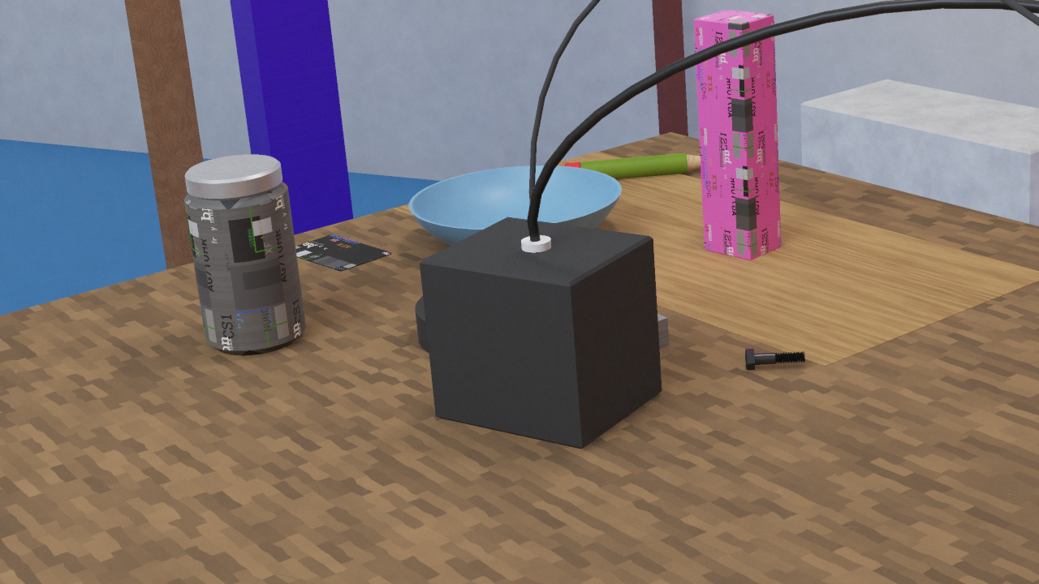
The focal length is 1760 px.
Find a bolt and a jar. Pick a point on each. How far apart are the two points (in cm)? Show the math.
Bolt: pixel (771, 358), depth ~ 116.8 cm
Jar: pixel (244, 254), depth ~ 124.0 cm
Difference in the image plane ~ 36.7 cm
Depth difference = 124.0 - 116.8 = 7.2 cm
Total distance = sqrt(difference in the image plane**2 + depth difference**2) = sqrt(36.7**2 + 7.2**2) = 37.4 cm
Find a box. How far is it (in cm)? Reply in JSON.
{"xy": [738, 137], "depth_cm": 134.7}
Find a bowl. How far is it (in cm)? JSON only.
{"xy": [511, 199], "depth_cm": 152.3}
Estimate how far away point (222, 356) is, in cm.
127.4
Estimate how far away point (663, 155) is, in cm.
160.9
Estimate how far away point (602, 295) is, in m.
1.07
